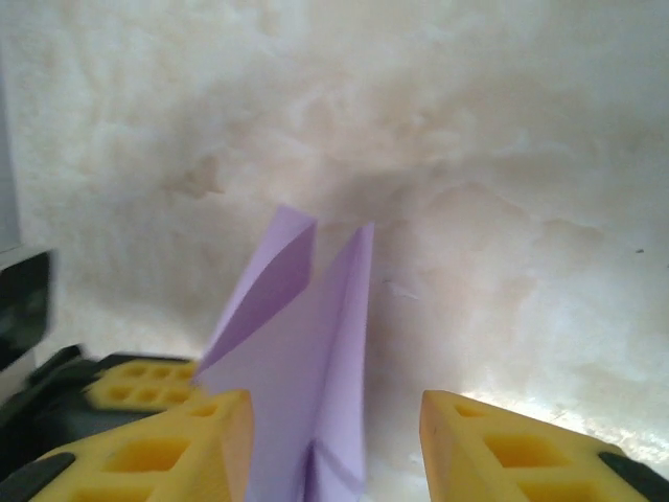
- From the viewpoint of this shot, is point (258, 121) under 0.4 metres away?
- yes
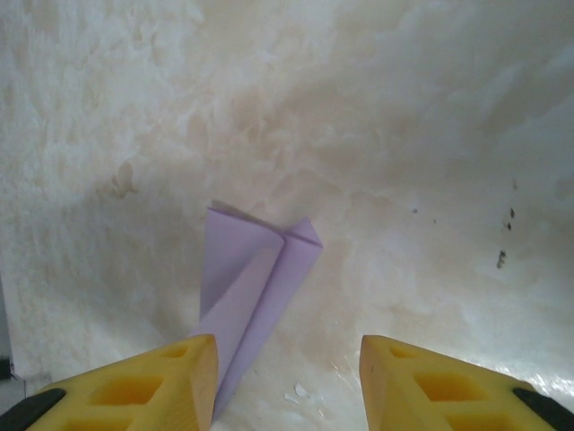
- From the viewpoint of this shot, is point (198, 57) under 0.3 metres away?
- yes
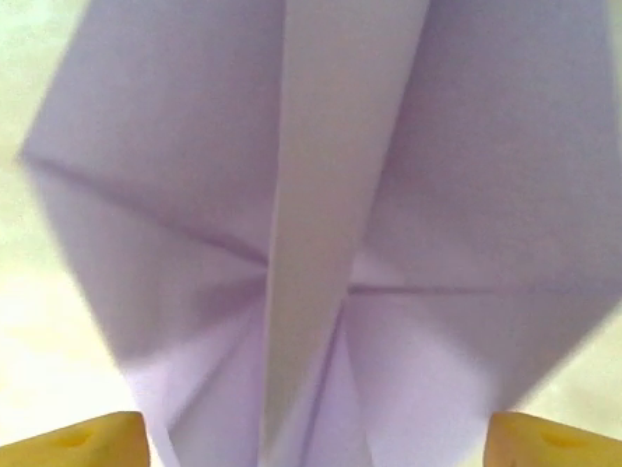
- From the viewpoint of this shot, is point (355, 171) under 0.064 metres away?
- no
